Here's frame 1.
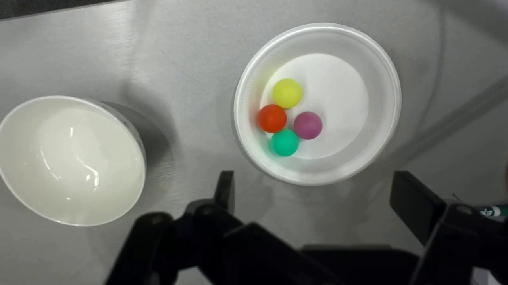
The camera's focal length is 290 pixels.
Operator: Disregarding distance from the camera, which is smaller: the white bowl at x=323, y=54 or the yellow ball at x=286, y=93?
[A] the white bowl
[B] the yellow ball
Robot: B
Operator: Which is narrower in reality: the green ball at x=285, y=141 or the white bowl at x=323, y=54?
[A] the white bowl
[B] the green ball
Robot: B
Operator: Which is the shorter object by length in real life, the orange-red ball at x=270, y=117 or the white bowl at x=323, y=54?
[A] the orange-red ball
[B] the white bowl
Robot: A
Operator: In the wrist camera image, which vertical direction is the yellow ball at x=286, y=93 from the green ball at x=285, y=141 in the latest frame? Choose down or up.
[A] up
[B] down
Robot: A
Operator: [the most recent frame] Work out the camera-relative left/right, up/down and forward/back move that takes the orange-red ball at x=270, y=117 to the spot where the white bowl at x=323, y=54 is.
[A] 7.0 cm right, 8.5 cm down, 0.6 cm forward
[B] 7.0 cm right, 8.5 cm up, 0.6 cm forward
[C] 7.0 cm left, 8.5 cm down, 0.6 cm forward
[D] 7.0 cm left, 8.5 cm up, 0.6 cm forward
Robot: B
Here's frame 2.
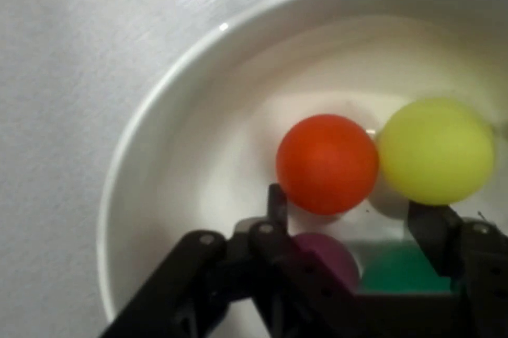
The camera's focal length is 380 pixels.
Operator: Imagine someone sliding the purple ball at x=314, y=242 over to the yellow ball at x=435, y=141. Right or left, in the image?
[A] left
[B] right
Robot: B
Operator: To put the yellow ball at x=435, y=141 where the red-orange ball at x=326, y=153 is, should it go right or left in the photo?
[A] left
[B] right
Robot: A
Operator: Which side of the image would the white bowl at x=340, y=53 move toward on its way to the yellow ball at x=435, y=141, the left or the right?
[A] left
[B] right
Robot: B
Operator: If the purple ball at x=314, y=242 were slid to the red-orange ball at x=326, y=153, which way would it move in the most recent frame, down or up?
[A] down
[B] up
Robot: B
